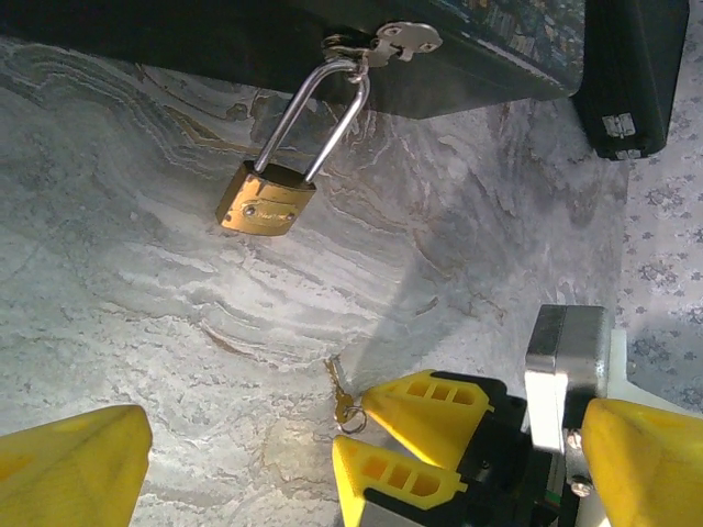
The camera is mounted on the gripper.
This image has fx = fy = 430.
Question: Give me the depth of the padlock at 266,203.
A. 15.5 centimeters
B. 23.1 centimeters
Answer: A

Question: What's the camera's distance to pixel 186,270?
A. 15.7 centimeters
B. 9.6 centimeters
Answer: A

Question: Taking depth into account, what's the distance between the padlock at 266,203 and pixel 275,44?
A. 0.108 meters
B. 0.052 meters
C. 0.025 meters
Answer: B

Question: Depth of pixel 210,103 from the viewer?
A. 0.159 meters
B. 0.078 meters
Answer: A

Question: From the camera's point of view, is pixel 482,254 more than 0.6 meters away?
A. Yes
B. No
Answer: B

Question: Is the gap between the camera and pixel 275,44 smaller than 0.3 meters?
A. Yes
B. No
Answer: A

